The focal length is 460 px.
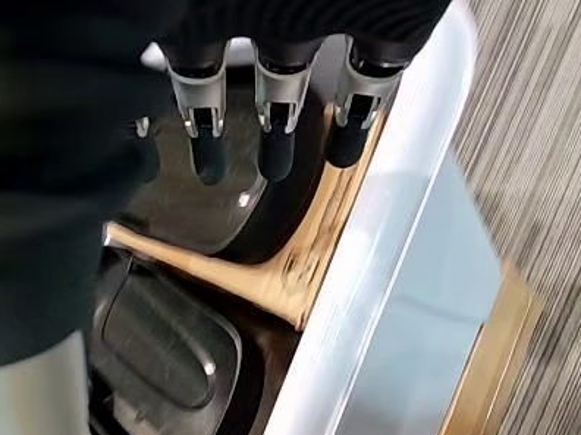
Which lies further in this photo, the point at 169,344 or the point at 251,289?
the point at 169,344

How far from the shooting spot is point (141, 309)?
38.5cm

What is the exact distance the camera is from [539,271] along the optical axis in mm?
608

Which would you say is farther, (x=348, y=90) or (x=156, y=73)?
(x=348, y=90)

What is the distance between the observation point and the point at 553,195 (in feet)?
2.041

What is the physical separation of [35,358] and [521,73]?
737mm

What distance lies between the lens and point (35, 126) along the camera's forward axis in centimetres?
4.7

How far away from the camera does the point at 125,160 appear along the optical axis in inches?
2.32

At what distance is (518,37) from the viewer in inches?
27.12

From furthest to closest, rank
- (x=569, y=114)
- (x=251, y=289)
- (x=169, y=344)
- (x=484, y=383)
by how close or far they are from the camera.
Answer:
(x=569, y=114)
(x=484, y=383)
(x=169, y=344)
(x=251, y=289)

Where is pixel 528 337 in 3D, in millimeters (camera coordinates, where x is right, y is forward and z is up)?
(279, 576, -144)

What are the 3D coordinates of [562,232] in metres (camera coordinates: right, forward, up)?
(0.329, 0.608, -0.020)

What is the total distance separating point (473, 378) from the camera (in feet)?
1.501

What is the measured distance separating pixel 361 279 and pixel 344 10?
0.488 feet

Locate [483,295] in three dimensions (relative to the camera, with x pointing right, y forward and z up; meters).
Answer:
(0.163, 0.412, -0.067)

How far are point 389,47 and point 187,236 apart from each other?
236mm

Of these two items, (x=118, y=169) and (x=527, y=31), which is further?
(x=527, y=31)

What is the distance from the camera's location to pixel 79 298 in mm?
60

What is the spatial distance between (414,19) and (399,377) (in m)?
0.270

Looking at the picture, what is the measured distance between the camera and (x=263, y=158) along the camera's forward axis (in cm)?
17.7

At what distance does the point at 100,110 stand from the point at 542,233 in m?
0.657

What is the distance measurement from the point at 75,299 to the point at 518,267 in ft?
2.116

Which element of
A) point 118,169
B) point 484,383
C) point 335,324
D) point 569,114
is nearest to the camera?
point 118,169
